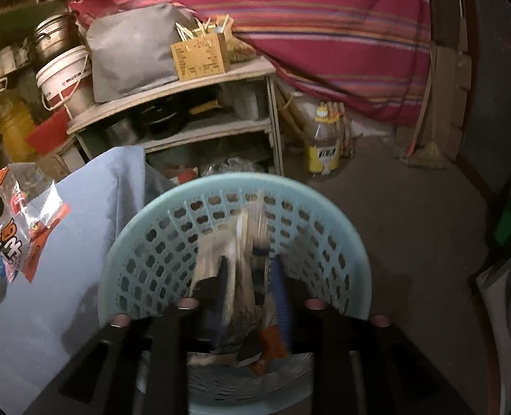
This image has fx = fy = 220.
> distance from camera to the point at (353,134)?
Approximately 120.6 centimetres.
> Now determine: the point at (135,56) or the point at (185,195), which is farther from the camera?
The point at (135,56).
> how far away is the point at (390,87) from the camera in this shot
Approximately 88.8 centimetres.
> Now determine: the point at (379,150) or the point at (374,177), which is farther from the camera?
The point at (379,150).
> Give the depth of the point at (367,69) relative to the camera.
Approximately 82.6 centimetres.
